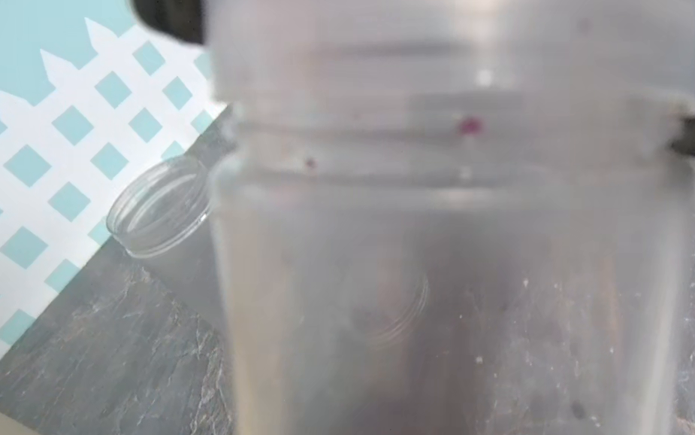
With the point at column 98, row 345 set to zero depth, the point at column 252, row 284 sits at -41.2 cm.
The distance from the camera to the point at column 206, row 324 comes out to 42.2 cm.
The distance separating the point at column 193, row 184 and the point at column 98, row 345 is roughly 21.0 cm.
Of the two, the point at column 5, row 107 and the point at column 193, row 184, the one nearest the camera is the point at column 193, row 184.
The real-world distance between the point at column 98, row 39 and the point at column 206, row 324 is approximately 39.8 cm.
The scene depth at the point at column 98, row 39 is 65.7 cm.
